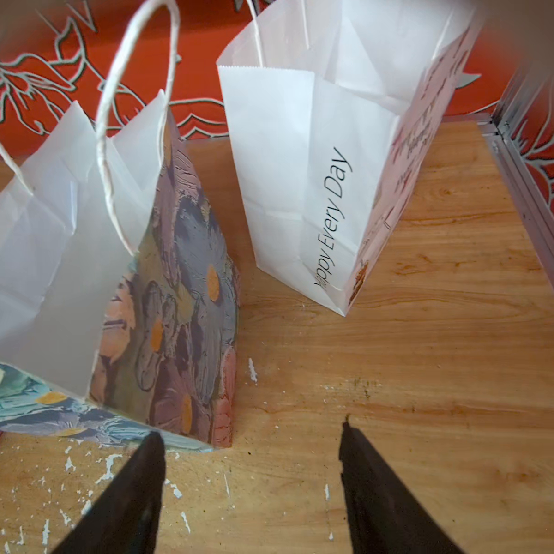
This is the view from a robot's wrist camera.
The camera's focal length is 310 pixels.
**From the hand camera, give the bag seen at (335, 110)'s vertical offset from the gripper centerline. Use centimeters. Use a full sentence.**
Aligning the fingers with the bag seen at (335, 110), as seen in the wrist camera, takes a vertical move of 8.4 centimeters up.

**Is the bag seen at (335, 110) right of the gripper or left of it? Use a full sentence.**
The side of the gripper that the bag seen at (335, 110) is on is the right.

**Along the line the hand is pointing, how far ahead of the fingertips does the bag seen at (335, 110) lie? Use centimeters. Use a full sentence.**
For the fingertips to be even with the bag seen at (335, 110), the arm must advance 17.7 centimeters.

